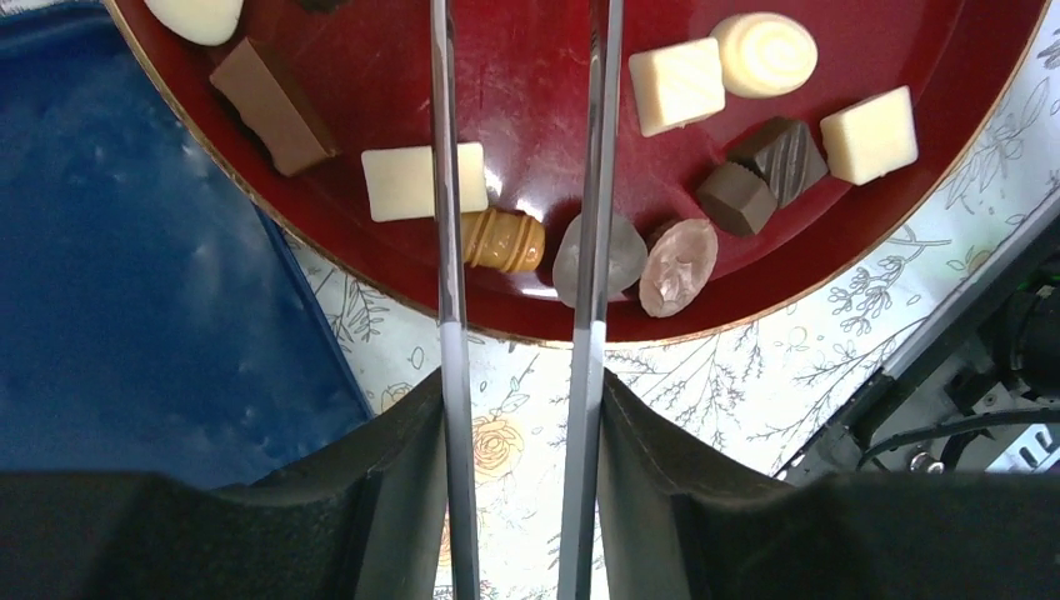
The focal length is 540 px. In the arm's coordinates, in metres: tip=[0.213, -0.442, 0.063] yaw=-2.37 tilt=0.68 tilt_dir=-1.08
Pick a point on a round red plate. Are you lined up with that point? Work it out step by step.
Round red plate: pixel (940, 46)
Where the gripper would land, going straight down: (507, 344)
Gap right in the image ≈ 0.170 m
Gap up in the image ≈ 0.103 m
Image right, in the arm's axes = (cos(yaw), sin(yaw)) = (cos(-2.37), sin(-2.37)) = (-0.717, -0.697)
Image up, in the arm's axes = (-sin(yaw), cos(yaw)) = (0.697, -0.717)
Move = gap right · image right + gap up · image up = 0.170 · (-0.717, -0.697) + 0.103 · (0.697, -0.717) = (-0.050, -0.192) m
Goal = tip + move = (0.213, -0.442) + (-0.050, -0.192) = (0.163, -0.634) m
Length of the move = √((-0.050)² + (-0.192)²) = 0.198 m
Lined up (within 0.02 m)? 0.198 ≥ 0.02, so no
